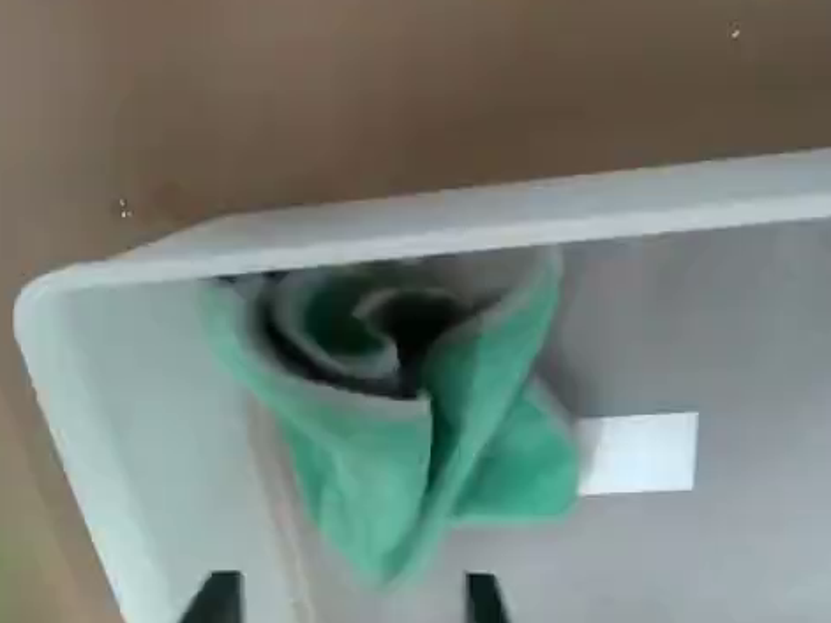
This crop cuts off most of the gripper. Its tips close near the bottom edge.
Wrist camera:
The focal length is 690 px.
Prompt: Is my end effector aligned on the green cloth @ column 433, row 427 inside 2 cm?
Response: no

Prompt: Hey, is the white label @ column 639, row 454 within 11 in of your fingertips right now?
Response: yes

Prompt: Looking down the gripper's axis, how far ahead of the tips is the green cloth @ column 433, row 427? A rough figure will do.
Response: 8 cm

